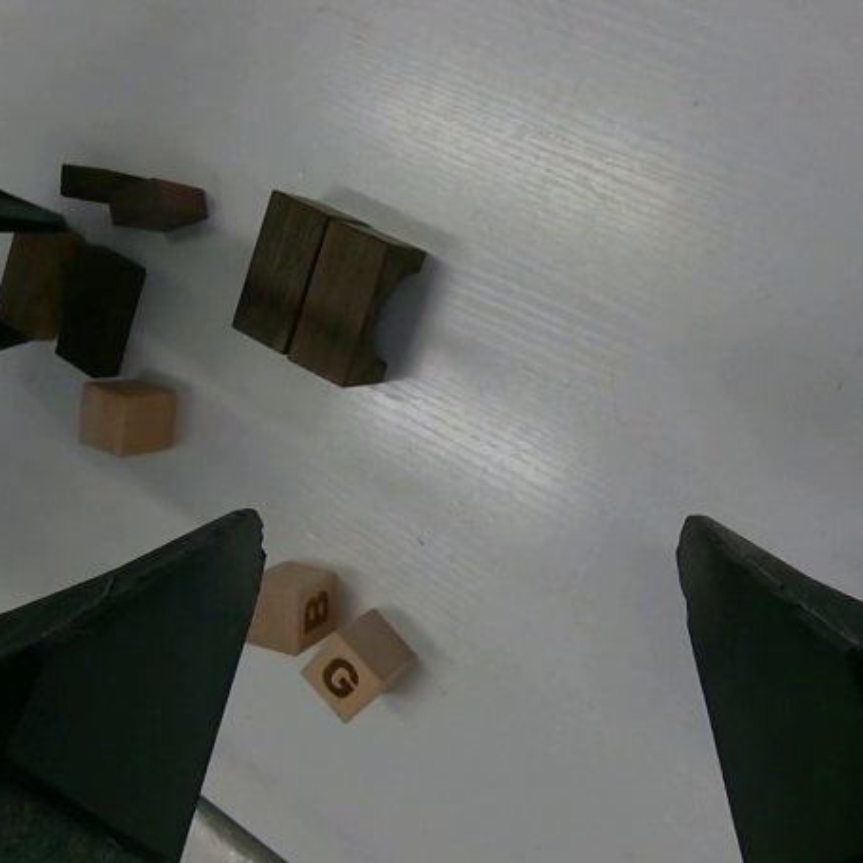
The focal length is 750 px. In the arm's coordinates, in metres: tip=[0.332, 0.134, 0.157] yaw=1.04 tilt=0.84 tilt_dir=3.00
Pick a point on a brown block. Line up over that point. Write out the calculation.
Brown block: pixel (363, 657)
Where the gripper would land: (633, 444)
Offset right in the picture ≈ -0.104 m
Offset up in the picture ≈ -0.093 m
Picture right, in the arm's axes = (cos(yaw), sin(yaw)) = (cos(1.04), sin(1.04)) = (0.506, 0.862)
Picture up, in the arm's axes = (-sin(yaw), cos(yaw)) = (-0.862, 0.506)
Move = offset right * picture right + offset up * picture up = -0.104 * (0.506, 0.862) + (-0.093) * (-0.862, 0.506) = (0.028, -0.137) m
Target = tip + move = (0.332, 0.134) + (0.028, -0.137) = (0.360, -0.003) m
Distance to move = sqrt(0.028^2 + (-0.137)^2) = 0.140 m
Lined up before moving (within 0.02 m)? 0.140 >= 0.02, so no
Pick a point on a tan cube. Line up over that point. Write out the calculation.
Tan cube: pixel (128, 416)
Where the gripper would land: (633, 444)
Offset right in the picture ≈ -0.227 m
Offset up in the picture ≈ 0.004 m
Picture right, in the arm's axes = (cos(yaw), sin(yaw)) = (cos(1.04), sin(1.04)) = (0.506, 0.862)
Picture up, in the arm's axes = (-sin(yaw), cos(yaw)) = (-0.862, 0.506)
Move = offset right * picture right + offset up * picture up = -0.227 * (0.506, 0.862) + 0.004 * (-0.862, 0.506) = (-0.118, -0.194) m
Target = tip + move = (0.332, 0.134) + (-0.118, -0.194) = (0.214, -0.060) m
Distance to move = sqrt((-0.118)^2 + (-0.194)^2) = 0.227 m
Lined up before moving (within 0.02 m)? 0.227 >= 0.02, so no
